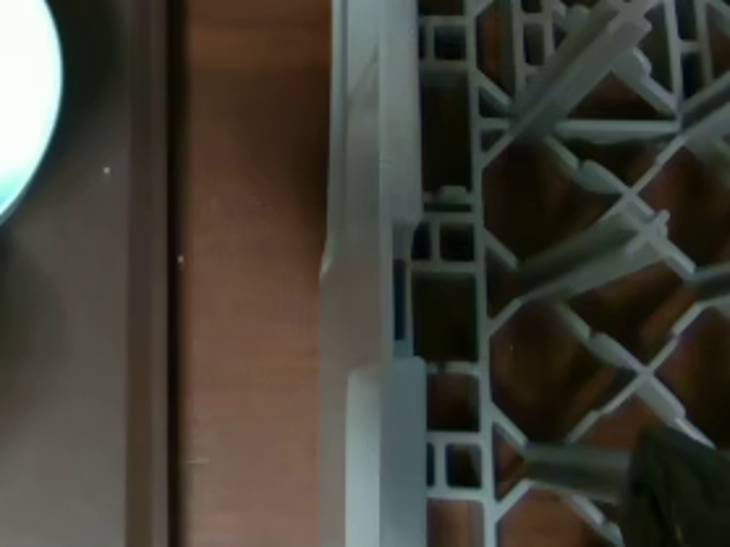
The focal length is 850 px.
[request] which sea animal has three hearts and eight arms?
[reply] an octopus
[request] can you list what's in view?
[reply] there's a grey plastic rack with a lattice base and prongs, a brown wooden surface, a dull grey-brown panel, part of a pale round thing and something dark in a corner.
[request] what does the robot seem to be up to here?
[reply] it's hard to say for sure, but it looks like the gripper is close to a grey plastic rack, maybe to load or unload it.
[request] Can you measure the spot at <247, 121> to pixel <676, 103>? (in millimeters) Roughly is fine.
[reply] About 136 mm.
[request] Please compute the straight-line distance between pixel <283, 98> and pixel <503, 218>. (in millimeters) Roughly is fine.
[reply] About 82 mm.
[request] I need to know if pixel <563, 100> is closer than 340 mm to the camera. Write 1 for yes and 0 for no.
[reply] 1
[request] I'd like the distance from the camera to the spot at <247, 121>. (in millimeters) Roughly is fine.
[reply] Close to 286 mm.
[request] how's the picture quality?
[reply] it's fairly dim and a bit soft, with the pale round shape at the edge looking overexposed.
